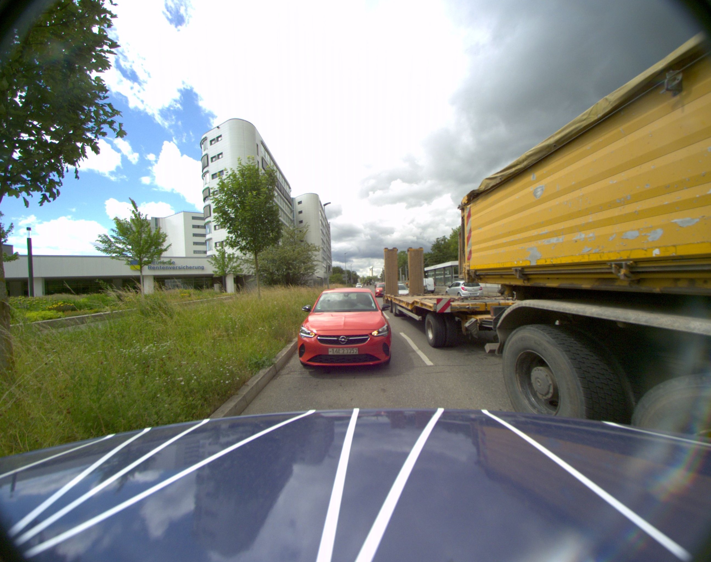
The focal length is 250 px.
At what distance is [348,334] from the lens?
13.7 ft

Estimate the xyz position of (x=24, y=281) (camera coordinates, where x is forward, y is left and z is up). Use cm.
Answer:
(3358, 4472, 27)

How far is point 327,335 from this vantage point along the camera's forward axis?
419 centimetres

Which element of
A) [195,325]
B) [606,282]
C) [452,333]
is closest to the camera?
[606,282]

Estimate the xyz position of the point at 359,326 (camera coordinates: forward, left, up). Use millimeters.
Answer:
(4471, -42, -768)

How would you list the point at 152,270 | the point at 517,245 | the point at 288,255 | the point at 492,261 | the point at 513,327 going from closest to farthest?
1. the point at 517,245
2. the point at 513,327
3. the point at 492,261
4. the point at 288,255
5. the point at 152,270

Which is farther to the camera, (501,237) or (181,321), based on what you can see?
(181,321)

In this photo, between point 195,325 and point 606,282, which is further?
point 195,325

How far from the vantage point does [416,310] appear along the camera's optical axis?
674 centimetres

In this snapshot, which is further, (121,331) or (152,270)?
(152,270)

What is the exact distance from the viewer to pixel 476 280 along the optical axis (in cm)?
321

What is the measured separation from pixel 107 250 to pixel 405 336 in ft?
59.9

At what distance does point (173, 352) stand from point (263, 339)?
1625mm

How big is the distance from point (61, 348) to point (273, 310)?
4.37 m

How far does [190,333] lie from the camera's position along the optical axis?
559 centimetres

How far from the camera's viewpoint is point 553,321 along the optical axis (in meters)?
2.20

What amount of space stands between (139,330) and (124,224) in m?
14.4

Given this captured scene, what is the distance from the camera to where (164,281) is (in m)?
44.0

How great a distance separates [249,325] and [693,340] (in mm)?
6679

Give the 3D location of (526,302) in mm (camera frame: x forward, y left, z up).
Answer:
(2421, -1641, -181)

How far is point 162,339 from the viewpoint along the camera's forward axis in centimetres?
483

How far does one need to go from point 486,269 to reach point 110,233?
68.1 feet

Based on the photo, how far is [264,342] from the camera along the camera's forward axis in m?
5.36
